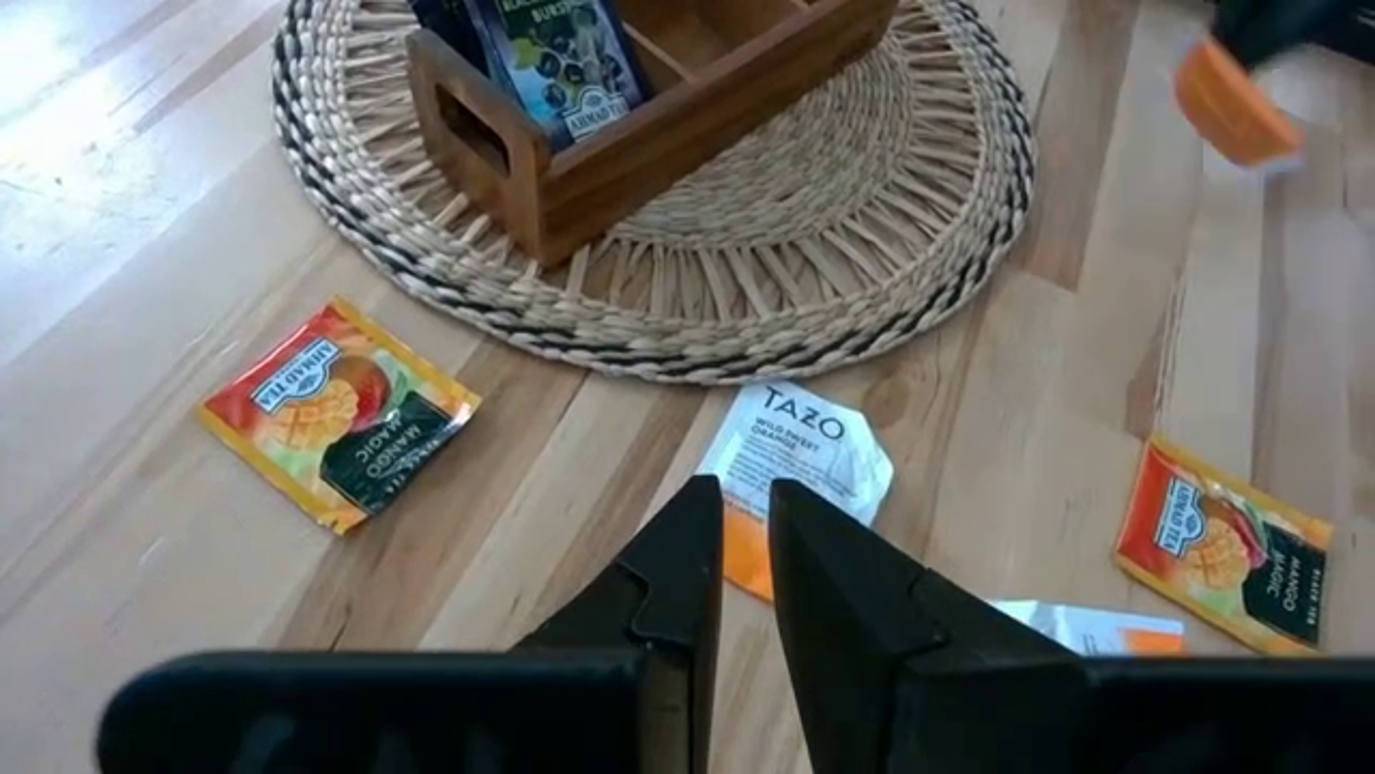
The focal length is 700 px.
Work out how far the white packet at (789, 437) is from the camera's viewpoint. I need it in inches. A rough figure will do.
11 in
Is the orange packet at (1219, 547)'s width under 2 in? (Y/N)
N
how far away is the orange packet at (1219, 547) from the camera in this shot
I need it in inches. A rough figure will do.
11 in
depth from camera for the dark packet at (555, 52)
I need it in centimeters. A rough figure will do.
27 cm
